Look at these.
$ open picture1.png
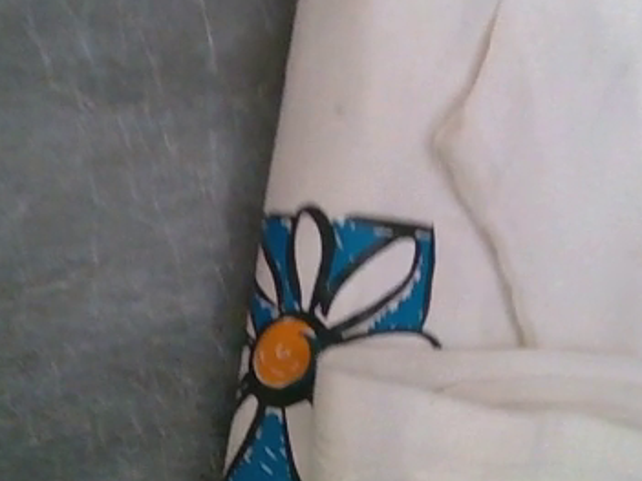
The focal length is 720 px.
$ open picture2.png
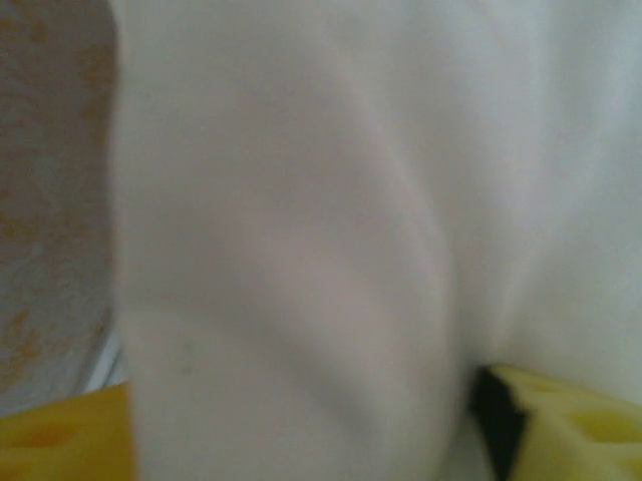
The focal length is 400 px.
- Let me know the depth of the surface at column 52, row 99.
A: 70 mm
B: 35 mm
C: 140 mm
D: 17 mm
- C
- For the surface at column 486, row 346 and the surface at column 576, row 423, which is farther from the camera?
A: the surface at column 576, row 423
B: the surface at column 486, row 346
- B
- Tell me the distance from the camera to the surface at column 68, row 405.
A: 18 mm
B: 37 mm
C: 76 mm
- C
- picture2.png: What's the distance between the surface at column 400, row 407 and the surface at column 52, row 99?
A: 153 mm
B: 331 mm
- A
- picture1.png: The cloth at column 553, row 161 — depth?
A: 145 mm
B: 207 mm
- B
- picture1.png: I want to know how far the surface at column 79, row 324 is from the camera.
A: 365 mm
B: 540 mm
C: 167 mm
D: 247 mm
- C
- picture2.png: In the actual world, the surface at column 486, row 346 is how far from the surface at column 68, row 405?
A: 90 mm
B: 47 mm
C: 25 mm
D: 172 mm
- A
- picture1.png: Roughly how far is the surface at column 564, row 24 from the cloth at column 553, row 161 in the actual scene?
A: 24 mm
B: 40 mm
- B
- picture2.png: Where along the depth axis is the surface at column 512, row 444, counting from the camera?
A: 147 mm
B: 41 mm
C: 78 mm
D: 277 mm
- C
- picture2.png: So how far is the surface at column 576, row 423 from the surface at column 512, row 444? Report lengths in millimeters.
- 15 mm
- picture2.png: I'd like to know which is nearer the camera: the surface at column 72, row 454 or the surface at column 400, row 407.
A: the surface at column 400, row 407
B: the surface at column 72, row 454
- B
